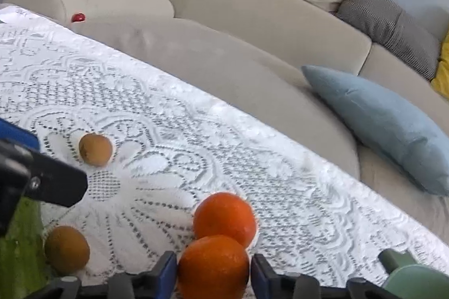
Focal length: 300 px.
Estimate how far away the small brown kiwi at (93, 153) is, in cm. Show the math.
Physical size: about 2.4 cm
Endpoints: (91, 165), (99, 134)
Size in pixels = sqrt((99 - 91)^2 + (165 - 134)^2) = 32 px
Distance = focal length * physical size / size in pixels = 300 * 2.4 / 32 = 22.5 cm
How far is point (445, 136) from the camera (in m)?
0.565
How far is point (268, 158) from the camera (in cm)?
35.7
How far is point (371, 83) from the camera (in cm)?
63.2
